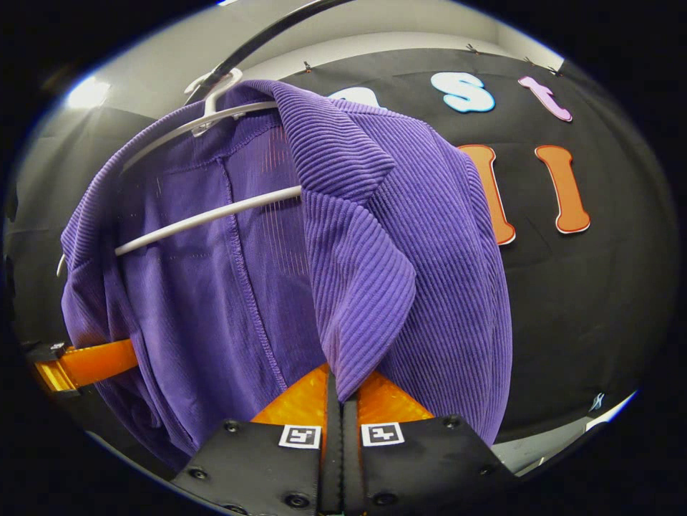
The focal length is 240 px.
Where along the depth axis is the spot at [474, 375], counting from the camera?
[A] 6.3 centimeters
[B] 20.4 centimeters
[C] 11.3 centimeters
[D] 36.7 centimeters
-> C
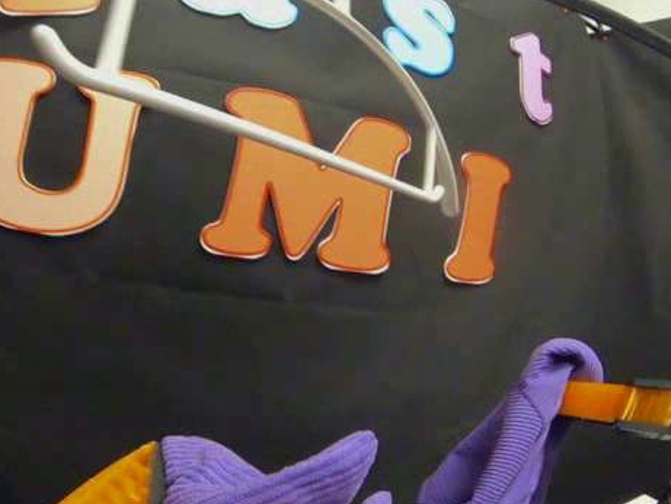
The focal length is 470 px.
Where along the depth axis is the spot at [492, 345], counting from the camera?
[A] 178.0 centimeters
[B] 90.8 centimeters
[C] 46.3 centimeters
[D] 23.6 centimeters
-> B
